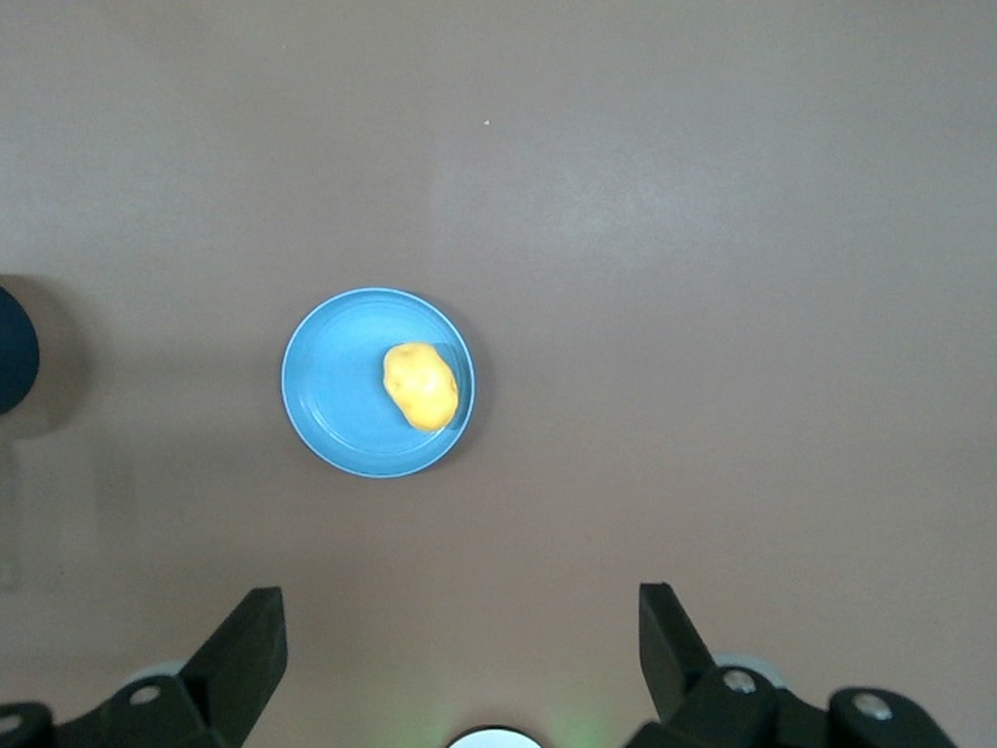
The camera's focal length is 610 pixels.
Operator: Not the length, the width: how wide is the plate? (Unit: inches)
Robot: 7.9
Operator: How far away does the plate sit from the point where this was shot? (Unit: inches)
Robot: 25.3
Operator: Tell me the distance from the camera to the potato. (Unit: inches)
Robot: 23.3
